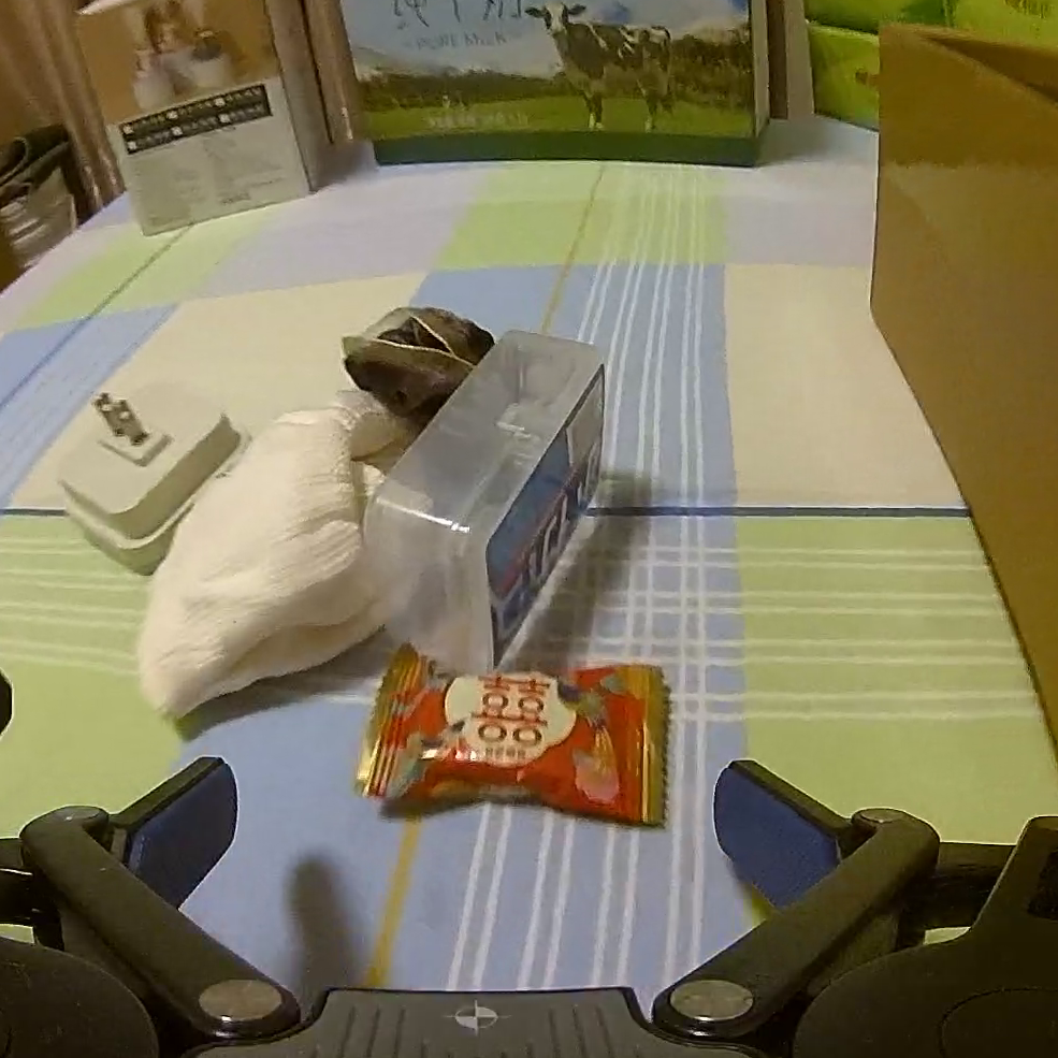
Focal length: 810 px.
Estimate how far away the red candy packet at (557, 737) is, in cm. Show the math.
Actual size ≈ 6.8 cm
Edge pixels: (370, 722), (665, 746)
Apparent size = √((665 - 370)² + (746 - 722)²) = 296 px
Depth = focal length · actual size / apparent size = 810 · 6.8 / 296 = 18.6 cm
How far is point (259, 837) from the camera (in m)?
0.182
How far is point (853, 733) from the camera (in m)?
0.176
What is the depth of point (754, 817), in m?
0.117
